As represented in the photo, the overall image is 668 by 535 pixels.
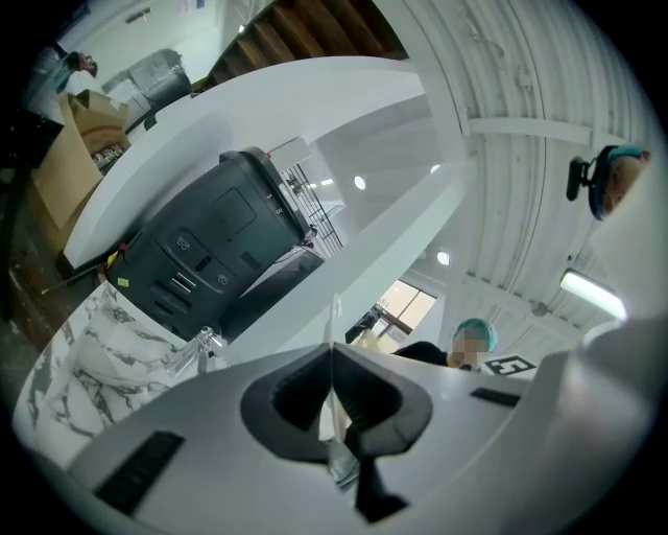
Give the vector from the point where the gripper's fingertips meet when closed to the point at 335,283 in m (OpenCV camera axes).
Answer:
(0.004, 0.016, 0.515)

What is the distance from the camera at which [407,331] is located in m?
5.120

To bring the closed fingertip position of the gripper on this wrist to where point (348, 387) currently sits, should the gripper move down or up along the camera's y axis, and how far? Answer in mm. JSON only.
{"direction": "down", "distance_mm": 22}

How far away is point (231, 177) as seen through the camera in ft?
1.674

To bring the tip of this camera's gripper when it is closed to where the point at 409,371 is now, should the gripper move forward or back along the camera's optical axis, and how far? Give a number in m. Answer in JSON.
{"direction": "back", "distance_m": 0.050}

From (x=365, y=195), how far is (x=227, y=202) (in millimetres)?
5286

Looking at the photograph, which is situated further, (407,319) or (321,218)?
(321,218)

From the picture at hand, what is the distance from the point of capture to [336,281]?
2.067 feet

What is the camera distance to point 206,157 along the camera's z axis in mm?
590

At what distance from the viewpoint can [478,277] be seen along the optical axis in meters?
1.678

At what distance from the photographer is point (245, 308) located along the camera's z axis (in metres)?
0.949

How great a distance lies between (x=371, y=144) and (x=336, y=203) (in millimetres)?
2655

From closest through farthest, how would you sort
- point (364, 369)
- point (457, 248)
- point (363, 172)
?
1. point (364, 369)
2. point (457, 248)
3. point (363, 172)

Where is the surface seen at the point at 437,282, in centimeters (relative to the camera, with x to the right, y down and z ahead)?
(391.7, 60.4, 521.6)

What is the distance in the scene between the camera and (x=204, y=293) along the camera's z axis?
595mm

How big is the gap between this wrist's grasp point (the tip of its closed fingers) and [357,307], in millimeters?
555

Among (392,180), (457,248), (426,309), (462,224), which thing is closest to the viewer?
(462,224)

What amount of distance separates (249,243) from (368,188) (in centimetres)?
509.7

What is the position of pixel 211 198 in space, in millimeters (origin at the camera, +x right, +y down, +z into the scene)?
(-469, -265, 493)

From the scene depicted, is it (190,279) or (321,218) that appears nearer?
(190,279)

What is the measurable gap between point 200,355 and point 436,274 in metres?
6.229

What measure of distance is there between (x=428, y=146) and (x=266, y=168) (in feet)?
13.429

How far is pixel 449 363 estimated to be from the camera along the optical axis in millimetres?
543

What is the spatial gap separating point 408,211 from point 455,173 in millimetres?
586

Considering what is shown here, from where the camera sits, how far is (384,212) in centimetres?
87.5

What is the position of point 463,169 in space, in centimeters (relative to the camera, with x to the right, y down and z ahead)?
(98.1, -72.3, 86.3)
